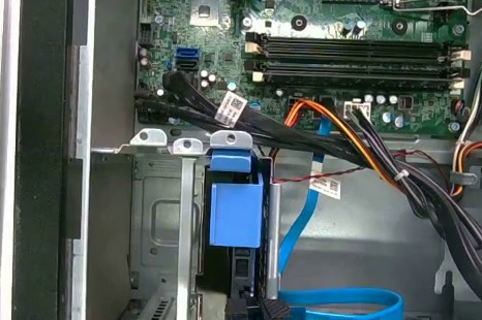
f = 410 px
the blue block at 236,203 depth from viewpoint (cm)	17
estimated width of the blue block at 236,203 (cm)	2
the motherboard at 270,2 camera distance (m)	0.31
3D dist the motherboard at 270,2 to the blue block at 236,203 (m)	0.20
